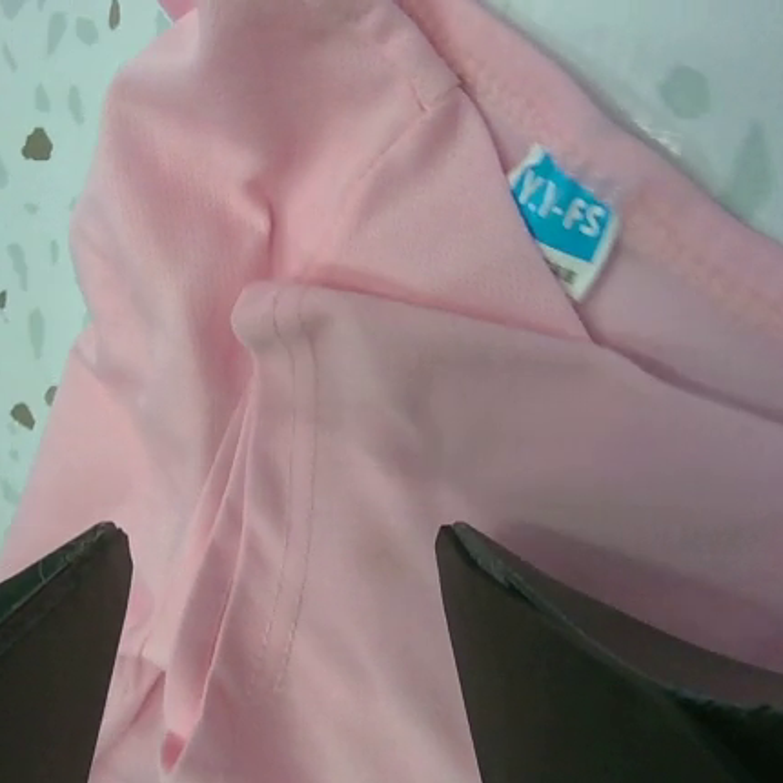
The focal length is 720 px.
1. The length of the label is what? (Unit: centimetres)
2.3cm
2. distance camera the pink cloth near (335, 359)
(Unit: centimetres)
15.3cm
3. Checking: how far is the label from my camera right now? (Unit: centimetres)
12.8cm
